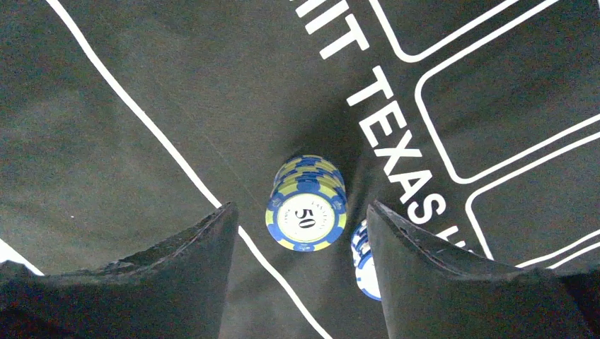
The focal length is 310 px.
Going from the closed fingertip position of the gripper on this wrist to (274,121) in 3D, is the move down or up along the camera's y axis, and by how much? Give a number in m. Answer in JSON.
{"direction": "up", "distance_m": 0.044}

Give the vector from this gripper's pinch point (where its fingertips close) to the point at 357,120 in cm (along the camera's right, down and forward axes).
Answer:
(3.0, -4.4, 1.2)

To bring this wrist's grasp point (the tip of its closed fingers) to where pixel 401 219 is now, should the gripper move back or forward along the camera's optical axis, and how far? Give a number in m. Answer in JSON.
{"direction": "back", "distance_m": 0.036}

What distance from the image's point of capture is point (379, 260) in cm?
12.1

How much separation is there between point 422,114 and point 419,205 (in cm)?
5.6

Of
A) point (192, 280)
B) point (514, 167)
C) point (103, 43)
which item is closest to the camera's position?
point (192, 280)

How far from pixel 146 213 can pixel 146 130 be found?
0.173 ft

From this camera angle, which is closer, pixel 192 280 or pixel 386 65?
pixel 192 280

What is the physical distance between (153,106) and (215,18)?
55 millimetres

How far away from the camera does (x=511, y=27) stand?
0.474 ft

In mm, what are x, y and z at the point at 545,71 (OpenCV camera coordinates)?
(123, -50, 152)

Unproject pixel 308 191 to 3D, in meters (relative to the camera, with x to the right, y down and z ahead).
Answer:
(0.003, 0.010, 0.145)

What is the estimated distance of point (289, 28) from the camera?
5.65 inches

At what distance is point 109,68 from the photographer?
0.491 feet

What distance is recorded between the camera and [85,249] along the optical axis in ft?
0.63

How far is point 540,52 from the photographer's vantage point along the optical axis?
149mm

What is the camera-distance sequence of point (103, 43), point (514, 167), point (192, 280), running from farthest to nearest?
point (514, 167) → point (103, 43) → point (192, 280)

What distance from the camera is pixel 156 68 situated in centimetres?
15.0

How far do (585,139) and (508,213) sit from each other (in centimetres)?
5.6

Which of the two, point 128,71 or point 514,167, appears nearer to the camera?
point 128,71

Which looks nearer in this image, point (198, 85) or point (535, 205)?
point (198, 85)

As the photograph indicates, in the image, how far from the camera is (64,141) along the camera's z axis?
16.4cm

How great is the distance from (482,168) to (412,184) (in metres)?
0.04

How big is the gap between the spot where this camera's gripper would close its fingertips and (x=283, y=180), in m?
0.02

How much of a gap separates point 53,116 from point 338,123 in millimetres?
150

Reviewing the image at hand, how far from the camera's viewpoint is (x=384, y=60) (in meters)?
0.15

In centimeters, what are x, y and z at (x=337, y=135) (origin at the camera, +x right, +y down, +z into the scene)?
(1.9, -1.8, 16.4)
